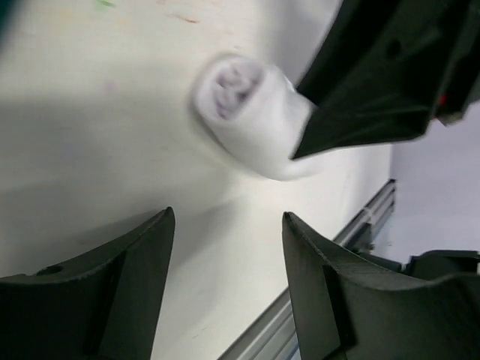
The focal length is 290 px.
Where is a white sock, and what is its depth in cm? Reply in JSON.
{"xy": [253, 112], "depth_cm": 13.7}
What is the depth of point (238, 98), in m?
0.144
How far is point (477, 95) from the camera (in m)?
0.145
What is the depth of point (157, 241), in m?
0.119
